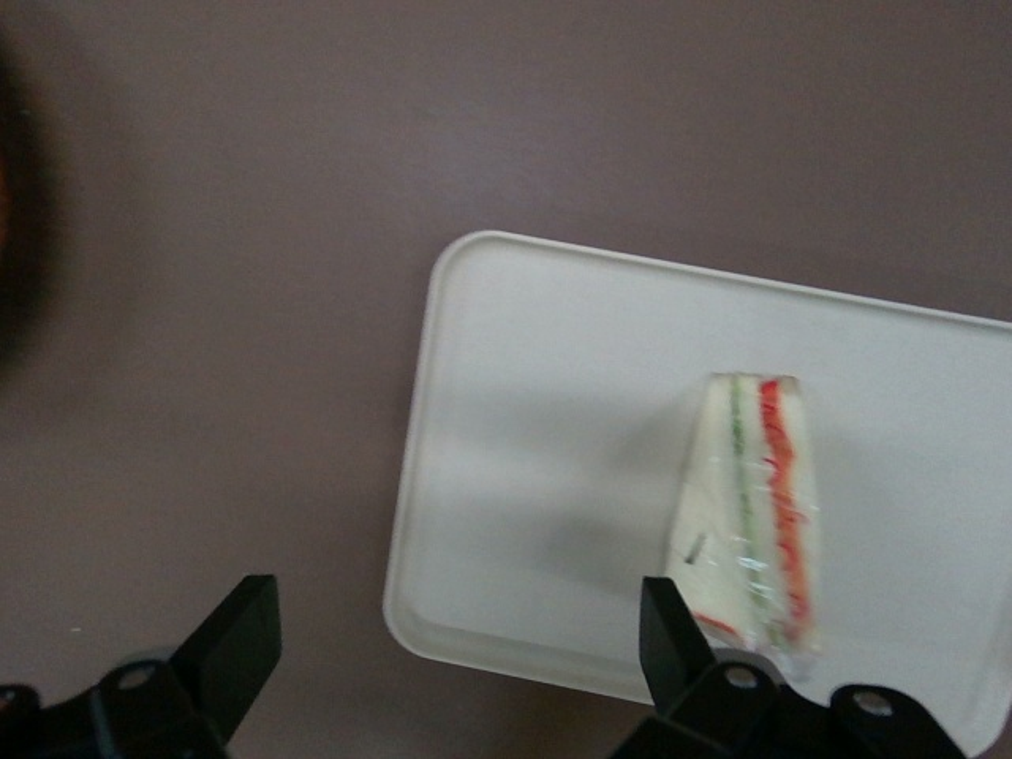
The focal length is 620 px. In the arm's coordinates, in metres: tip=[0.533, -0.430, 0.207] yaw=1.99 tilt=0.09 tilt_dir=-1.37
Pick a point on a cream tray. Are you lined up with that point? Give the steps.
Cream tray: pixel (538, 411)
Where the gripper would land: (518, 424)
Gap right in the image ≈ 0.012 m
Gap up in the image ≈ 0.008 m
Image right, in the arm's axes = (cos(yaw), sin(yaw)) = (cos(1.99), sin(1.99)) = (-0.407, 0.913)
Image up, in the arm's axes = (-sin(yaw), cos(yaw)) = (-0.913, -0.407)
Move = gap right * image right + gap up * image up = 0.012 * (-0.407, 0.913) + 0.008 * (-0.913, -0.407) = (-0.012, 0.008) m
New position = tip + move = (0.533, -0.430) + (-0.012, 0.008) = (0.521, -0.422) m
Distance to move = sqrt((-0.012)^2 + 0.008^2) = 0.014 m
Lined up (within 0.02 m)? 0.014 < 0.02, so yes
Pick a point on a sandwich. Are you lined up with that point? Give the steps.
Sandwich: pixel (759, 506)
Where the gripper would land: (518, 424)
Gap right in the image ≈ 0.131 m
Gap up in the image ≈ -0.036 m
Image right, in the arm's axes = (cos(yaw), sin(yaw)) = (cos(1.99), sin(1.99)) = (-0.407, 0.913)
Image up, in the arm's axes = (-sin(yaw), cos(yaw)) = (-0.913, -0.407)
Move = gap right * image right + gap up * image up = 0.131 * (-0.407, 0.913) + (-0.036) * (-0.913, -0.407) = (-0.020, 0.134) m
New position = tip + move = (0.533, -0.430) + (-0.020, 0.134) = (0.513, -0.296) m
Distance to move = sqrt((-0.020)^2 + 0.134^2) = 0.135 m
Lined up (within 0.02 m)? 0.135 >= 0.02, so no
